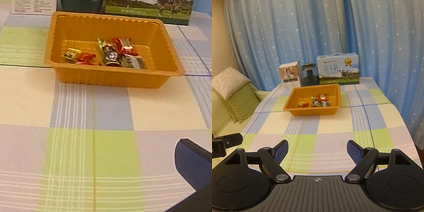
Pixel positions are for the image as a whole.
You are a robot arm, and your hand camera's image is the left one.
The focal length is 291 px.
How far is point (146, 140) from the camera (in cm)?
48.3
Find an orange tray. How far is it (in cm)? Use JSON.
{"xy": [170, 69], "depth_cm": 58.9}
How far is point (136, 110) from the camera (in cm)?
54.5
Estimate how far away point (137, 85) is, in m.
0.591
